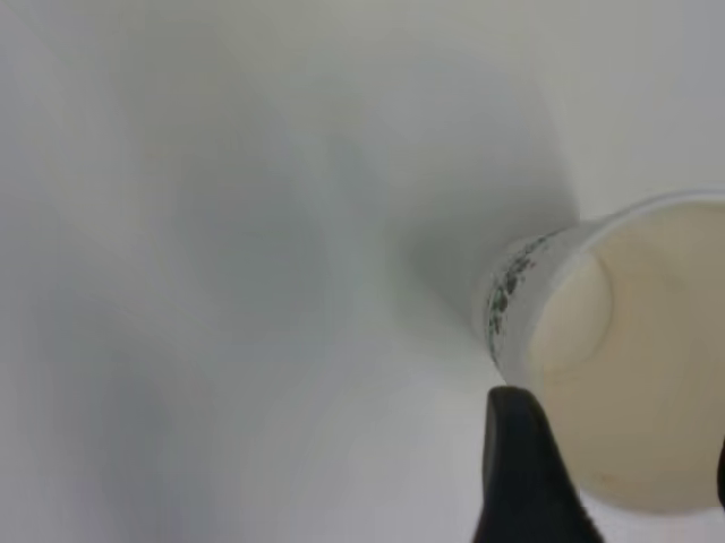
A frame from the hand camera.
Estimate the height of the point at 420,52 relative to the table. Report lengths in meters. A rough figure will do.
Its height is 0.00 m.
